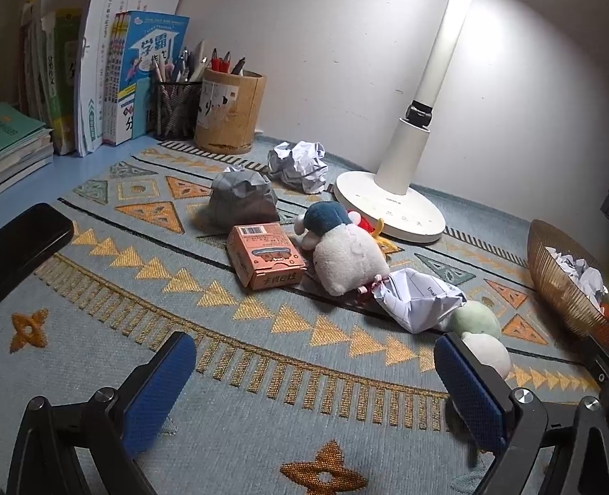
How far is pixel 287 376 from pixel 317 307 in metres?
0.062

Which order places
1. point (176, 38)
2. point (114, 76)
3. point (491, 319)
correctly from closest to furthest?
point (491, 319) → point (114, 76) → point (176, 38)

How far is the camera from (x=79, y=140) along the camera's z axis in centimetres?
28.6

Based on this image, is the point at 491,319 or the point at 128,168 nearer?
the point at 491,319

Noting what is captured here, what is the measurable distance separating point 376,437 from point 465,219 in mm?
402

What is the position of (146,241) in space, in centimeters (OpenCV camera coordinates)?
(-13.2, -0.6, 21.3)

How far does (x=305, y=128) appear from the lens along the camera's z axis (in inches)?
17.09

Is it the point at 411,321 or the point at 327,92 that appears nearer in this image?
the point at 411,321

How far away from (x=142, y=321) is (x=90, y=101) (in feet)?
1.118

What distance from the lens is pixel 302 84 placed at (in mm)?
395

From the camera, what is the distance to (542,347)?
8.52 inches

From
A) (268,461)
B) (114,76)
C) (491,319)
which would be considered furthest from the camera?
(114,76)

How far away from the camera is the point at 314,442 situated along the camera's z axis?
0.410 feet

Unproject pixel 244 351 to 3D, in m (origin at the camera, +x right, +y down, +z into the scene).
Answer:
(-0.037, 0.062, 0.162)

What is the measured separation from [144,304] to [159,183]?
17.5cm

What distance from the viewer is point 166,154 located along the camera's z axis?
35.4 cm

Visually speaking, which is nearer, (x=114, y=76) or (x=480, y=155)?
(x=114, y=76)

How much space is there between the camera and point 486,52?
0.294 metres

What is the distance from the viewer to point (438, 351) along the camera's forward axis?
0.337 feet

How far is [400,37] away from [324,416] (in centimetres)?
46.3

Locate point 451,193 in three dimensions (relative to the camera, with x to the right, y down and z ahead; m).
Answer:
(0.248, -0.093, 0.433)

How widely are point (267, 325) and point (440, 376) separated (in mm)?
115

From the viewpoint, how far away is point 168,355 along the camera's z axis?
87 mm
